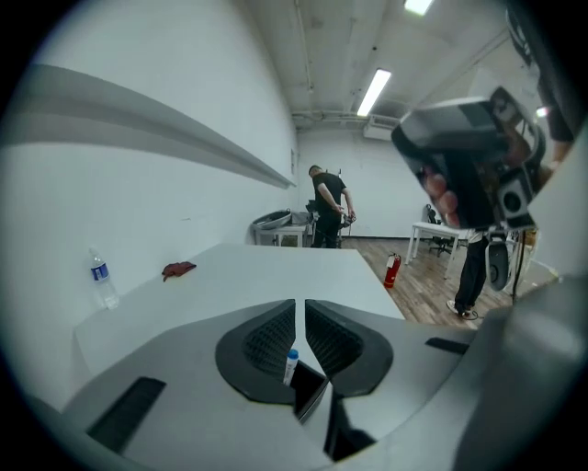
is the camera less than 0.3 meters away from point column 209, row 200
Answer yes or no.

No

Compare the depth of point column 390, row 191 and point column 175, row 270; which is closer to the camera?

Point column 175, row 270

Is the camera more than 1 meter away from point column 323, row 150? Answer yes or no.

Yes

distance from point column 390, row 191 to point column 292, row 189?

About 2.3 meters

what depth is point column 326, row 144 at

About 2.8 meters

